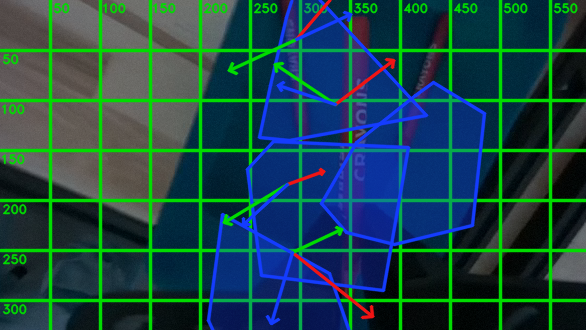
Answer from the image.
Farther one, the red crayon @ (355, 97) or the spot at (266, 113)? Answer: The spot at (266, 113) is deeper.
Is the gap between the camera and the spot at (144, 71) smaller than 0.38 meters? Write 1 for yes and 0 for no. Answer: 1
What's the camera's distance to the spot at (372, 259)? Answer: The depth is 0.086 meters.
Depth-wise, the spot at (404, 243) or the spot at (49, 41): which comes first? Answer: Closer: the spot at (404, 243)
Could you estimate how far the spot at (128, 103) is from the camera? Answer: It's 0.197 meters away.
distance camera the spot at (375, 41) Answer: Depth: 0.202 meters.
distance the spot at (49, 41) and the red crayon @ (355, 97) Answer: Roughly 0.176 meters in a straight line.
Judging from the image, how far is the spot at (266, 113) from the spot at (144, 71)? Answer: I get 0.071 meters.
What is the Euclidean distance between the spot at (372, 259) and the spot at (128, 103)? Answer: Roughly 0.169 meters in a straight line.
